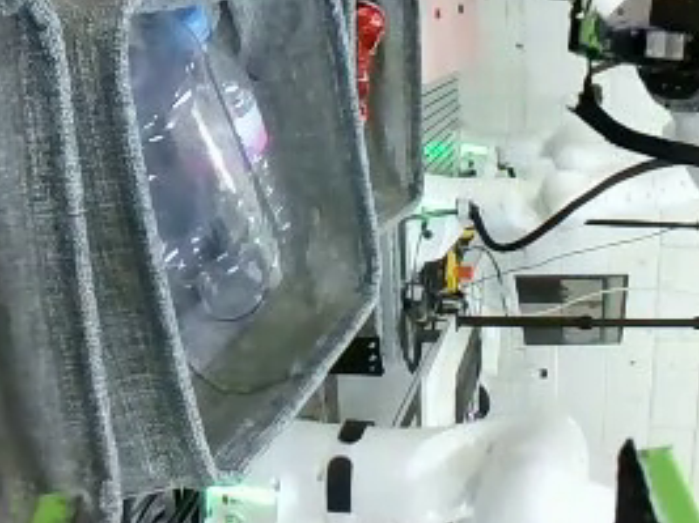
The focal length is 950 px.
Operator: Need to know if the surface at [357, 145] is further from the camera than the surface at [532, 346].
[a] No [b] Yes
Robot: a
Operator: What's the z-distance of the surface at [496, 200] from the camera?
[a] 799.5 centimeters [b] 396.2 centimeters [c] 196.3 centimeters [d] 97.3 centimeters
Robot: c
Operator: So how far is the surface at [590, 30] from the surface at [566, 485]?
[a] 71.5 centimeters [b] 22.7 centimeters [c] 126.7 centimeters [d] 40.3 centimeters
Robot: d
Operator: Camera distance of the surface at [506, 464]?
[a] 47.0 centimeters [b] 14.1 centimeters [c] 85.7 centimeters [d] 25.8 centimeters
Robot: c
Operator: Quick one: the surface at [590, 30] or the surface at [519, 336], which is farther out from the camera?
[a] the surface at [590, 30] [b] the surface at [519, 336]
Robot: b
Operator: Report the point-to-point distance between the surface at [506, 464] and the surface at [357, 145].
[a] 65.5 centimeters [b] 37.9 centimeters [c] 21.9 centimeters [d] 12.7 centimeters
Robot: b
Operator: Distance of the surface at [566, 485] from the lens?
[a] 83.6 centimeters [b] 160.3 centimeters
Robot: a
